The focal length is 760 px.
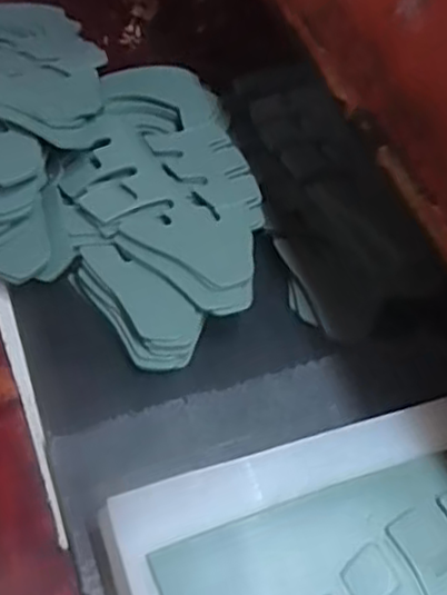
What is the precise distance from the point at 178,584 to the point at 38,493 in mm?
99

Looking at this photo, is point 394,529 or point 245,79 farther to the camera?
point 245,79

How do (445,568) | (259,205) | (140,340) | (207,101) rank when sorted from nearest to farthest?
(445,568) → (140,340) → (259,205) → (207,101)

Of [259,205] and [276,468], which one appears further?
[259,205]

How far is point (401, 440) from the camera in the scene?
37.5 cm

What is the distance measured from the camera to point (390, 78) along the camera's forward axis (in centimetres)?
38.5

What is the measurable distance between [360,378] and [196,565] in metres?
0.15

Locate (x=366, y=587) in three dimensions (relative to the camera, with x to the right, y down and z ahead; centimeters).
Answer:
(6.3, 12.7, 33.4)

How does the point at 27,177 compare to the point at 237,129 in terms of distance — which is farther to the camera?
the point at 237,129

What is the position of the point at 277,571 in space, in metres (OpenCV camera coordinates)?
(0.024, 0.121, 0.335)

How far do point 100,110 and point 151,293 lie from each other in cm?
12.8

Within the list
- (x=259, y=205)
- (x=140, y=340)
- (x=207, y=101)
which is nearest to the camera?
(x=140, y=340)

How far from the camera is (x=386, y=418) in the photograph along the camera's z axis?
1.247 ft

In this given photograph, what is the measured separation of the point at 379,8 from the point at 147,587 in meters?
0.30

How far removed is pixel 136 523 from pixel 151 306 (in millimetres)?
126

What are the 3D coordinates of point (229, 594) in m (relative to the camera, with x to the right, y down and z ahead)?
(0.003, 0.129, 0.328)

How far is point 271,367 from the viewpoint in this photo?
0.43 metres

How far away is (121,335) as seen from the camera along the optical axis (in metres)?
0.42

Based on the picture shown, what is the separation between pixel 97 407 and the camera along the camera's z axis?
40.3 cm

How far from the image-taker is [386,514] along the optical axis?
35.2 cm

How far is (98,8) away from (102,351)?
1.056ft

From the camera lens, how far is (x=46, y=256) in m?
0.43

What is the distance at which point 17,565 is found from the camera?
1.207 feet
